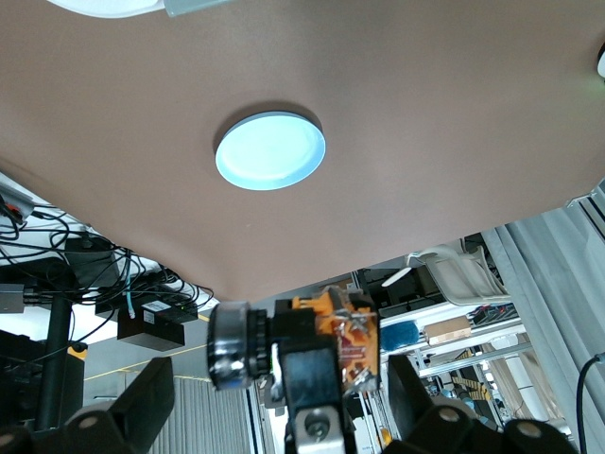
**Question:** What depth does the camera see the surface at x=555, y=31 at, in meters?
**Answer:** approximately 0.546 m

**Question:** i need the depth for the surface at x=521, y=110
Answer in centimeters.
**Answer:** approximately 69.0 cm

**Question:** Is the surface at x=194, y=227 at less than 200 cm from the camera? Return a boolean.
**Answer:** true

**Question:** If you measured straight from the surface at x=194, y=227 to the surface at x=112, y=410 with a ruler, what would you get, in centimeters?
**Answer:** approximately 70.4 cm

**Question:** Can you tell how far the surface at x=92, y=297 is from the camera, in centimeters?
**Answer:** approximately 89.3 cm

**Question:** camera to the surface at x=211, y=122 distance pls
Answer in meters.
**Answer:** approximately 0.552 m

